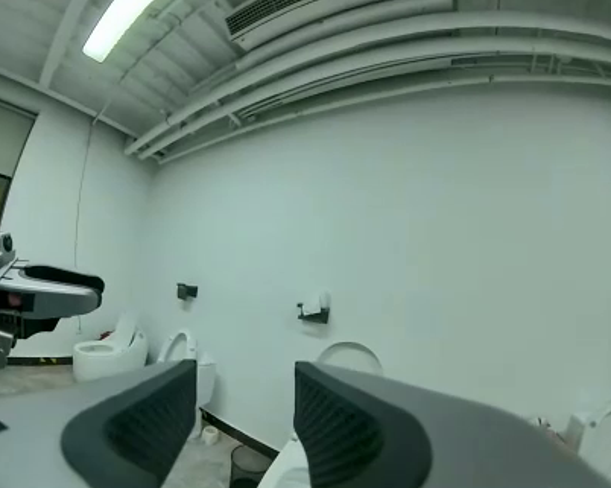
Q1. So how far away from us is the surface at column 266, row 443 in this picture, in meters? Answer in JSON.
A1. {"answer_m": 1.288}

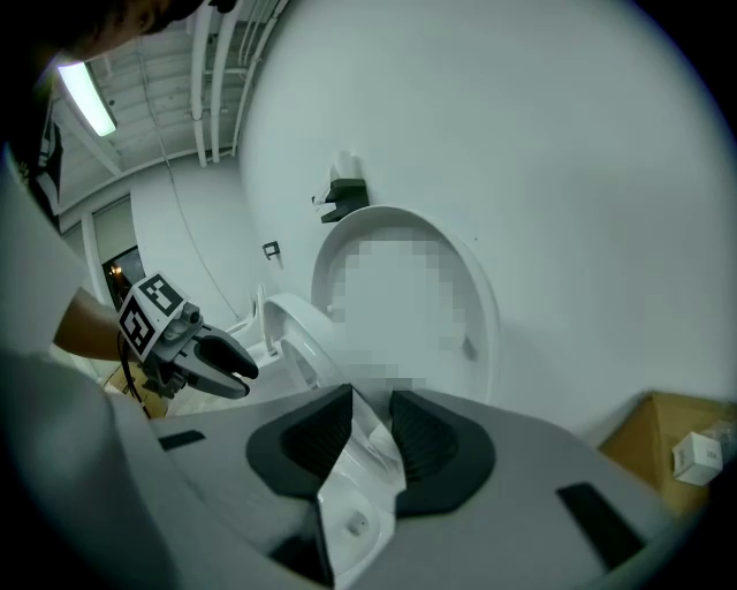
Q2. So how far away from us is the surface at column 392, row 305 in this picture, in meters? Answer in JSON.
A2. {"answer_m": 0.267}

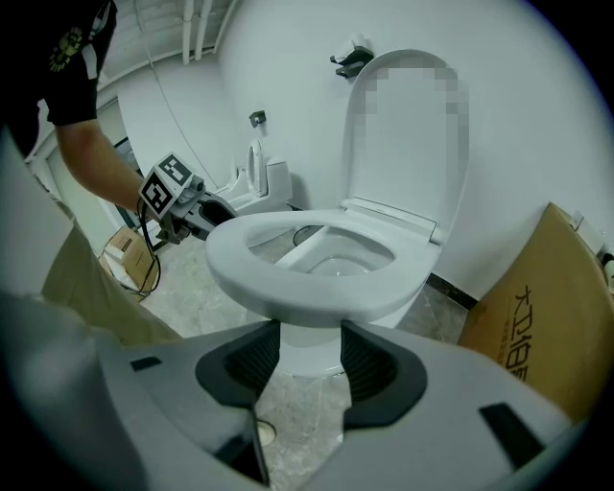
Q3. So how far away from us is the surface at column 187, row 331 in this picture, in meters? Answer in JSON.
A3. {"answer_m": 0.734}

